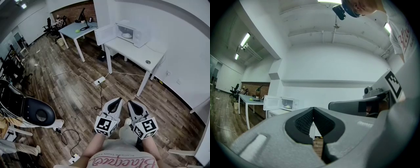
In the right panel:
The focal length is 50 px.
Distance of the microwave at (x=287, y=103) from the lens? [cm] Answer in JSON.
Answer:
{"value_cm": 112}
Estimate how far the spot at pixel (x=280, y=75) lies from the spot at pixel (x=317, y=70) in the physical scene. [cm] Answer in JSON.
Answer:
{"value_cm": 107}
Find how much deeper the spot at pixel (x=334, y=48) is than the spot at pixel (x=355, y=78) in this image. [cm] Answer in JSON.
Answer:
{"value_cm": 40}
From this vantage point, how far off is the spot at pixel (x=307, y=87)? [cm] Answer in JSON.
Answer:
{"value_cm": 130}
Which is closest to the camera between the spot at pixel (x=331, y=44) and the spot at pixel (x=331, y=73)? Answer in JSON.
Answer:
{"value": "spot at pixel (x=331, y=73)"}
Estimate, in the real 3D scene, the distance from the microwave at (x=287, y=103) to the spot at pixel (x=355, y=78). [cm] Answer in JSON.
Answer:
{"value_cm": 189}
Range to the spot at pixel (x=280, y=75)? [cm] Answer in JSON.
Answer:
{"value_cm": 128}
